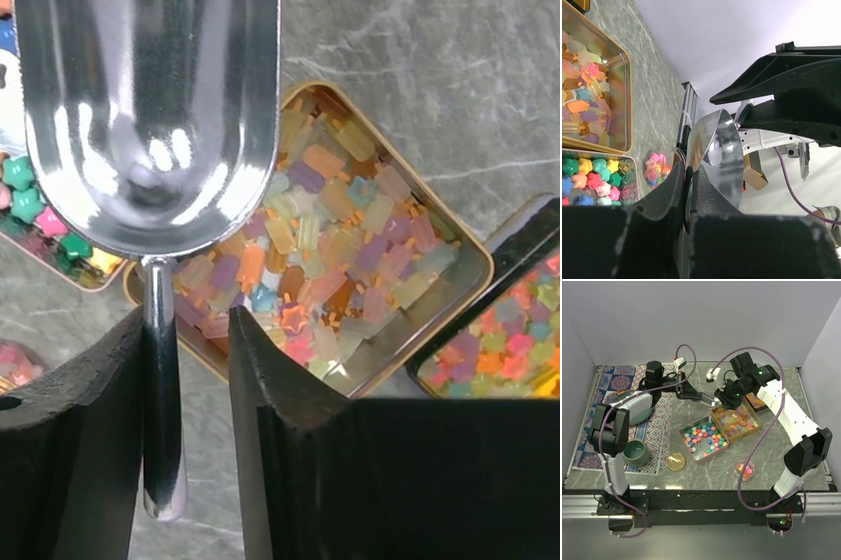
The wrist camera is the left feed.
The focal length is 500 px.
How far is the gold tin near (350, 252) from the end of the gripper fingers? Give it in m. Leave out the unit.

0.232

